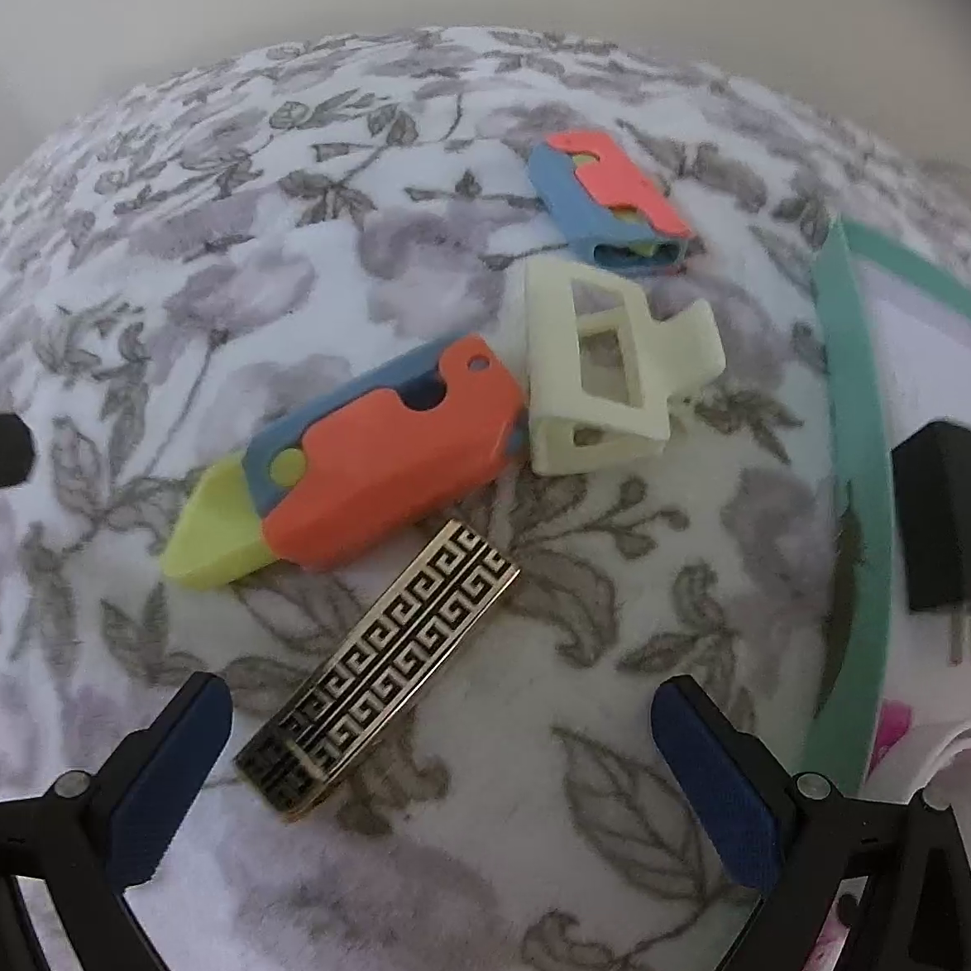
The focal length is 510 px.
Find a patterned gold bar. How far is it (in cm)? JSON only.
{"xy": [380, 673], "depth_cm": 10.5}
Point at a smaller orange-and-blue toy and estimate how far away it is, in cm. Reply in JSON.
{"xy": [611, 193], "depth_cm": 13.7}
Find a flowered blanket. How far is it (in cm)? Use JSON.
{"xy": [115, 342], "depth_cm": 17.1}
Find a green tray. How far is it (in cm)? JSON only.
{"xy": [851, 408], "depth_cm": 10.8}
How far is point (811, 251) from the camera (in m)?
0.14
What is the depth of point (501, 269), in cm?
15.3
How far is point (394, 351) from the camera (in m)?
0.15
